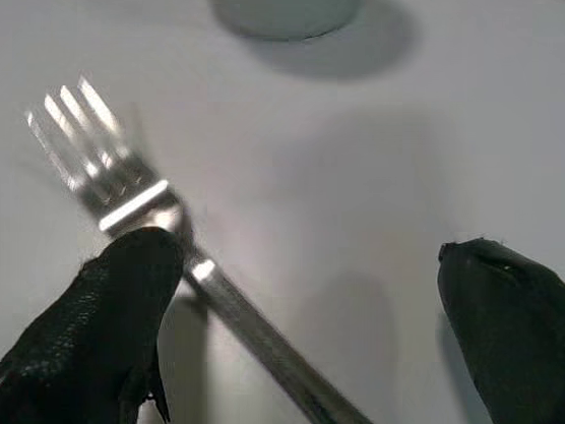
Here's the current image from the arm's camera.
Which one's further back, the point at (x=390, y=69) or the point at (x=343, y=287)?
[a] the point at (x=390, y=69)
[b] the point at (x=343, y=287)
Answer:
[a] the point at (x=390, y=69)
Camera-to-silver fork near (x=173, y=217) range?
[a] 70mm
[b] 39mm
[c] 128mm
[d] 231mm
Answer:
[c] 128mm
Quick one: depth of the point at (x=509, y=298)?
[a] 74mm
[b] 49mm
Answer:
[a] 74mm
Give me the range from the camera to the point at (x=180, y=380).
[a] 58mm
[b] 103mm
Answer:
[b] 103mm
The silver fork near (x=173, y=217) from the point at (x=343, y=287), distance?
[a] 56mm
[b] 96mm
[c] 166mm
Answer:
[a] 56mm
